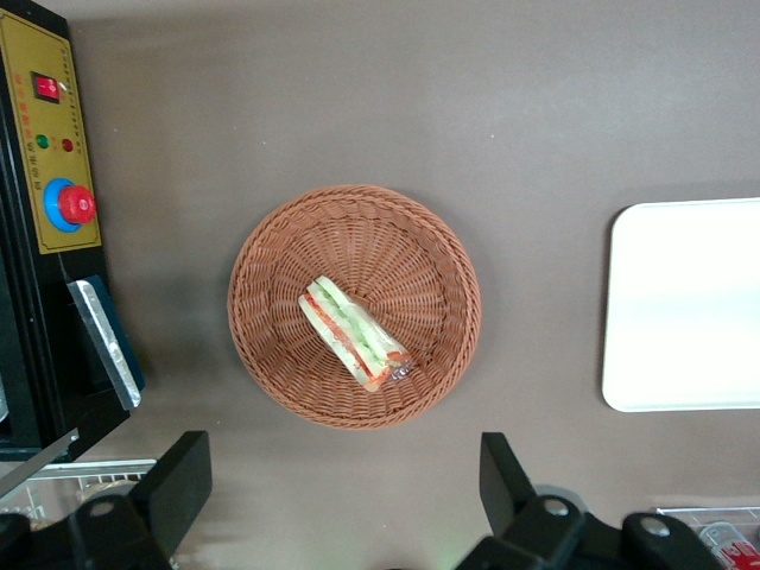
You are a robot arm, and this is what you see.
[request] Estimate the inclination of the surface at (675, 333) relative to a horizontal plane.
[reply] 1°
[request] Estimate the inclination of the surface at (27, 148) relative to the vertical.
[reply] 2°
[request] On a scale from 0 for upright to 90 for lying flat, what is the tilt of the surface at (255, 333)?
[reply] 28°
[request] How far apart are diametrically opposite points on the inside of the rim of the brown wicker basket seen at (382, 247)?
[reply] 275 millimeters
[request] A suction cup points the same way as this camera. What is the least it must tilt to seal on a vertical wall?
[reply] 77°
